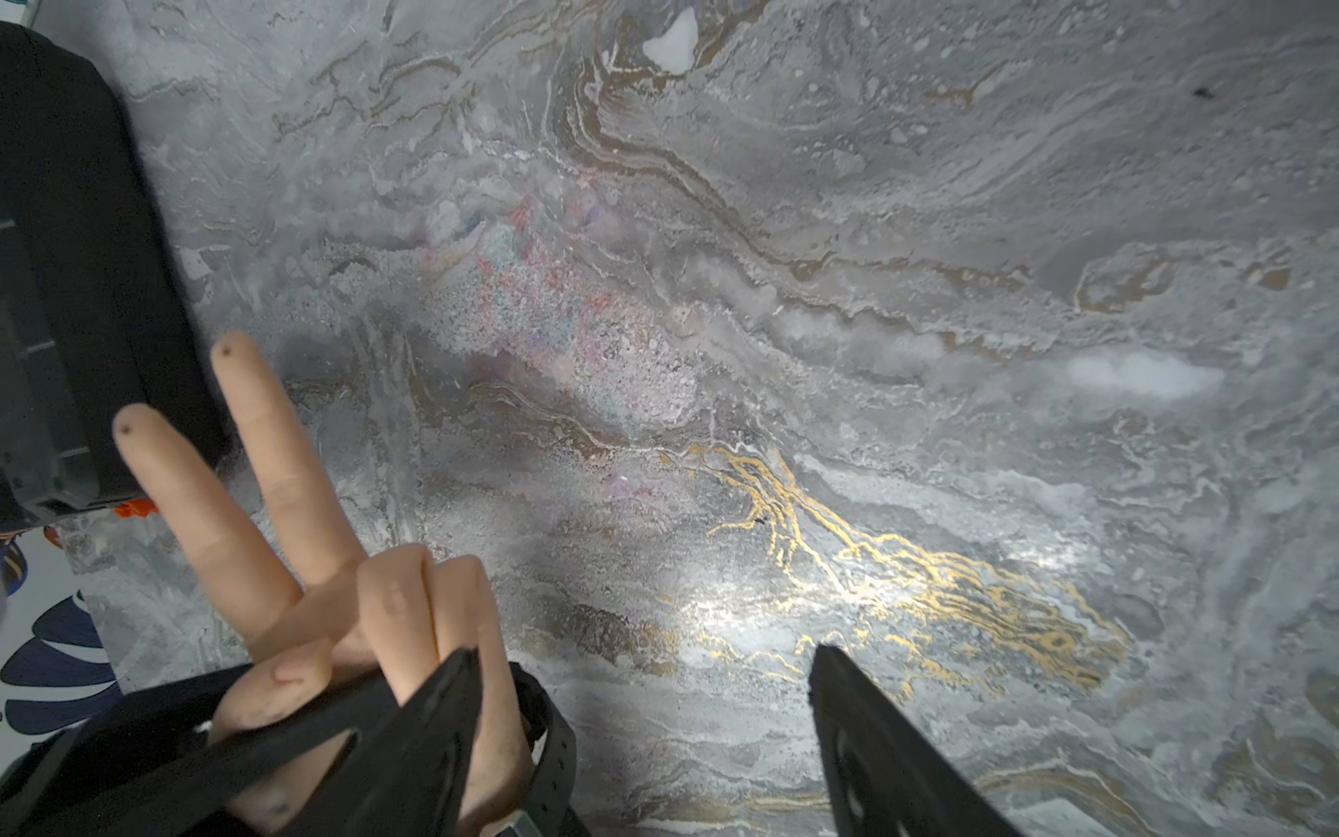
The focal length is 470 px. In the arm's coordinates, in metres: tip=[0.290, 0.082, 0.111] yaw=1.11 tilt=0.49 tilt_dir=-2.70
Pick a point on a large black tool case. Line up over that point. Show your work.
Large black tool case: pixel (95, 329)
Where the gripper would land: (754, 499)
Offset right in the picture ≈ -0.396 m
Offset up in the picture ≈ 0.060 m
Picture right, in the arm's axes = (cos(yaw), sin(yaw)) = (cos(1.11), sin(1.11)) = (0.445, 0.896)
Picture up, in the arm's axes = (-sin(yaw), cos(yaw)) = (-0.896, 0.445)
Move = offset right × picture right + offset up × picture up = -0.396 × (0.445, 0.896) + 0.060 × (-0.896, 0.445) = (-0.230, -0.328) m
Goal = tip + move = (0.290, 0.082) + (-0.230, -0.328) = (0.060, -0.246) m
Length of the move = √((-0.230)² + (-0.328)²) = 0.401 m
Lined up already (within 0.02 m)? 0.401 ≥ 0.02, so no
